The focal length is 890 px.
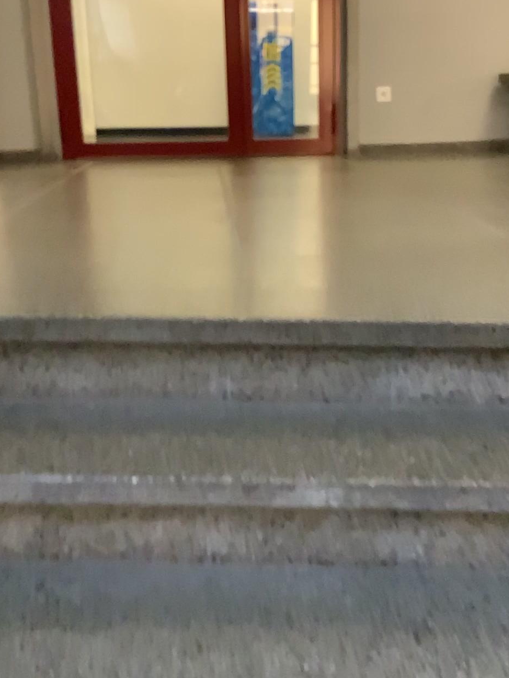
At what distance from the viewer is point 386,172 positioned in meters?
4.08

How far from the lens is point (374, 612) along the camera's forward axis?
128 cm

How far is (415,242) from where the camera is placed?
2230 mm

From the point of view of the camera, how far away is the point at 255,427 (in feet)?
5.01

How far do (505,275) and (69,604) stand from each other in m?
1.06

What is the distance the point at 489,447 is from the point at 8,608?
0.78 metres

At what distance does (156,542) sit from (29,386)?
447 millimetres

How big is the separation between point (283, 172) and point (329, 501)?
9.84 ft

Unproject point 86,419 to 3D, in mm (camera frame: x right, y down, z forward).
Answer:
(-296, 142, 1588)

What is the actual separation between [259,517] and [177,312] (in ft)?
1.34

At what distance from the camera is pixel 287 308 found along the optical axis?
162 cm

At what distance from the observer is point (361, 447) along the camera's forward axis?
4.72 feet

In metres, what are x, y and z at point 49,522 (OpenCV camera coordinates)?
(-0.33, 0.30, 1.46)

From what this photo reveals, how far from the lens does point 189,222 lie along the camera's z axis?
2.66 metres

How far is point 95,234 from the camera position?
243cm

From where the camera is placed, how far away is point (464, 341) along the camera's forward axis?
60.3 inches

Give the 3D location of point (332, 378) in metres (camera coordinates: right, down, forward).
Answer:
(0.15, 0.07, 1.65)
